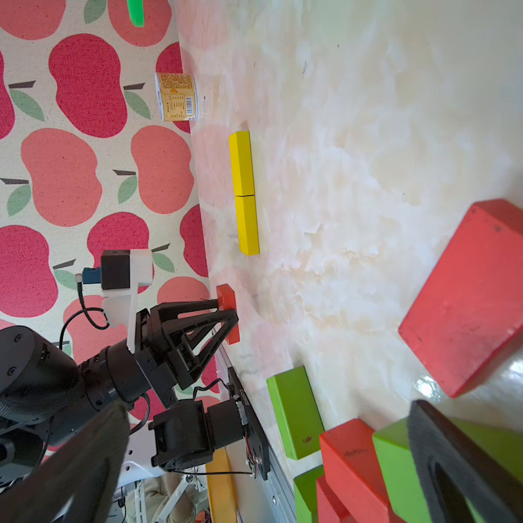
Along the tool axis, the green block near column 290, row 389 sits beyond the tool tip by 0.11 m.
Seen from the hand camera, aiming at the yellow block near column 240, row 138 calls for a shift up.
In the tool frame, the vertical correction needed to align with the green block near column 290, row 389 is 0.12 m down.
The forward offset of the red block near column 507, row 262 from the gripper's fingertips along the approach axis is 0.01 m.
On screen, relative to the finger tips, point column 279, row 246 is higher.
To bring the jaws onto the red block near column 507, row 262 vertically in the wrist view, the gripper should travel 0.05 m up.
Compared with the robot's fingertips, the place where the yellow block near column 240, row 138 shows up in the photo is higher.
